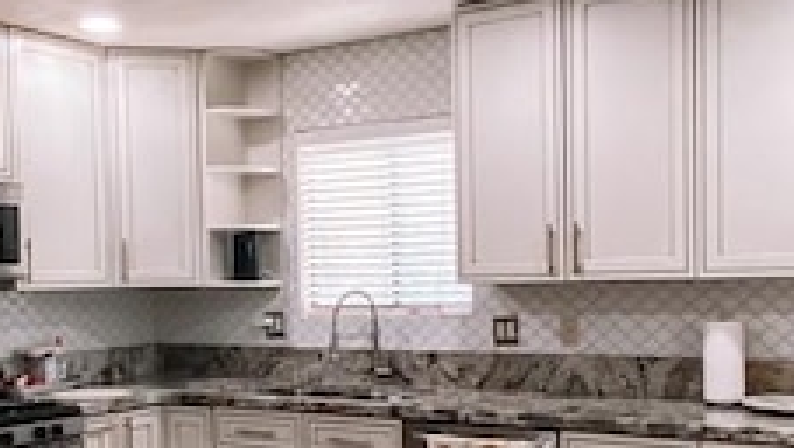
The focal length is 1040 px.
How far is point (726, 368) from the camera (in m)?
3.844
